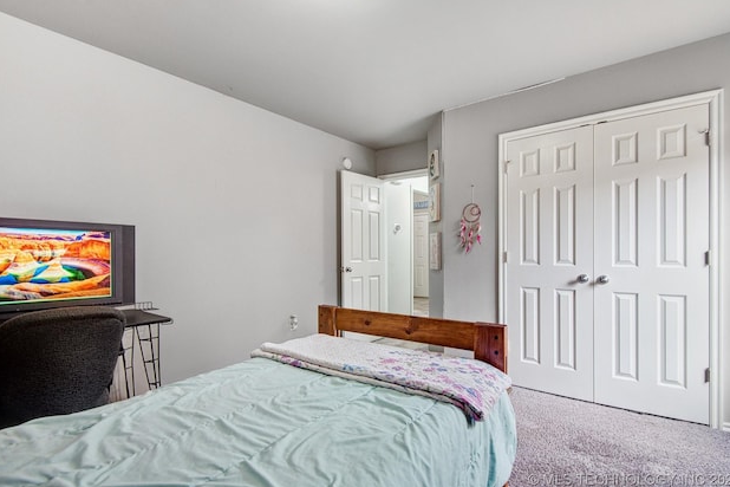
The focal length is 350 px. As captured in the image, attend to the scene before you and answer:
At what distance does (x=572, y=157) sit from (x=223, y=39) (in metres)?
2.66

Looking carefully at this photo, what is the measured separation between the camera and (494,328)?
150cm

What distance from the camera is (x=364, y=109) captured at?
3.39 m

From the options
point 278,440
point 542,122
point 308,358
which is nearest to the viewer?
point 278,440

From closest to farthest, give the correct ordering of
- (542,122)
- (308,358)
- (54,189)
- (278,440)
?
(278,440)
(308,358)
(54,189)
(542,122)

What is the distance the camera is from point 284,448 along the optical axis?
895 millimetres

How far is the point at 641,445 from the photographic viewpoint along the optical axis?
2038 mm

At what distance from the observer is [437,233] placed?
351 cm

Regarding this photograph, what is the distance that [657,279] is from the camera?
7.88 feet

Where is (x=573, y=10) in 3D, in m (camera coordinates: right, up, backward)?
(1.18, 1.32, -1.97)

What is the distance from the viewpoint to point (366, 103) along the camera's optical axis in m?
3.25

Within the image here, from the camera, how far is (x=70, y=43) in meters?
2.22

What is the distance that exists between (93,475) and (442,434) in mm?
861

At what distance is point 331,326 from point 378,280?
8.63 ft

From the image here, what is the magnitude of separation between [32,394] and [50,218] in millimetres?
1172

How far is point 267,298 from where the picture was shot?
11.2ft

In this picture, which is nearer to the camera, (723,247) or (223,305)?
(723,247)

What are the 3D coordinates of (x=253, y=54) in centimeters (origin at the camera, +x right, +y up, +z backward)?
(-78, 131, -244)

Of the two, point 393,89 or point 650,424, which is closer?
point 650,424

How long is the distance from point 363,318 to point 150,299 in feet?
5.61

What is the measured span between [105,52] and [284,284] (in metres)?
2.28

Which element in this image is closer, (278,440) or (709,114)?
(278,440)

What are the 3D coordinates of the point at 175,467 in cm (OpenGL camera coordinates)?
(-44, -52, -82)
